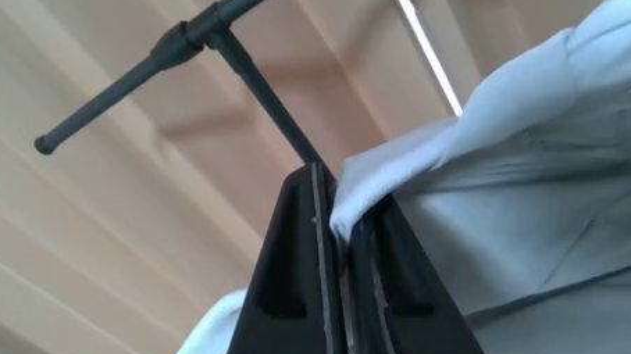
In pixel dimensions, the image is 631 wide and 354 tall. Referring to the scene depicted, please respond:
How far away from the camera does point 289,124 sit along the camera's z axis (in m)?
0.498

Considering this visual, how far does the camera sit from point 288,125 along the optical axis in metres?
0.498

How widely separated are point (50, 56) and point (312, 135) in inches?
15.71

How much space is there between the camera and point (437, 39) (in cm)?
59.4

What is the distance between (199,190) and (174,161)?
0.072 meters

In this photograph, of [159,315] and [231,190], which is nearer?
[231,190]

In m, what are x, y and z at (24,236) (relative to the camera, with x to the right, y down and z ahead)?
(-0.592, 0.121, 0.891)

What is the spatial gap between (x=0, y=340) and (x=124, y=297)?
0.394m

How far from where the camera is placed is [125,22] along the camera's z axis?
0.614m

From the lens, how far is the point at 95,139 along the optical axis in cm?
75.2

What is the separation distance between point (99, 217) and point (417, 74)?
636 millimetres

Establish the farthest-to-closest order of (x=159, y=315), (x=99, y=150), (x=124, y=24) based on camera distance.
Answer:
(x=159, y=315)
(x=99, y=150)
(x=124, y=24)

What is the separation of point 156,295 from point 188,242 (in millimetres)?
199

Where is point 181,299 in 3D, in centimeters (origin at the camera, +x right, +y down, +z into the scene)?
(-30.4, 27.7, 100.6)

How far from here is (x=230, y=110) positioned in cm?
72.3

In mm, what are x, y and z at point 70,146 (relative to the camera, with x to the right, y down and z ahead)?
(-417, -52, 758)

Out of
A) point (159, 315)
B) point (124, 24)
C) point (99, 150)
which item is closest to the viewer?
point (124, 24)

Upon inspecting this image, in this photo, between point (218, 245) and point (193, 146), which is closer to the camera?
point (193, 146)

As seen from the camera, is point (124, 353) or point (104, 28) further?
point (124, 353)

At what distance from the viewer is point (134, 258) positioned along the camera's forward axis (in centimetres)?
92.6

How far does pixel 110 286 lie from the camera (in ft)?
3.229

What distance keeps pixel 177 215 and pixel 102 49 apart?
342 mm

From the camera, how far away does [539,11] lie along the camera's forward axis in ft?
1.966
